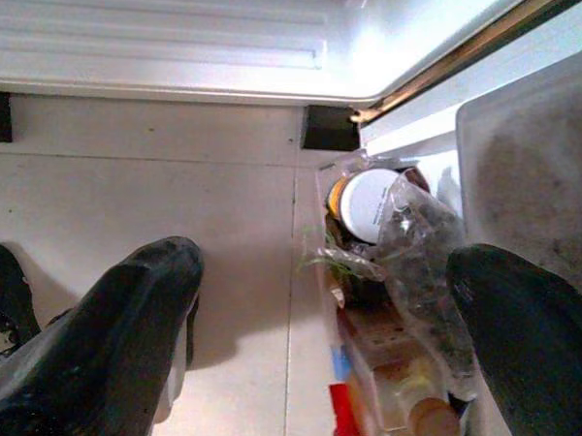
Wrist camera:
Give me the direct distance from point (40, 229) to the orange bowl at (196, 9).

I don't see any orange bowl in this image.

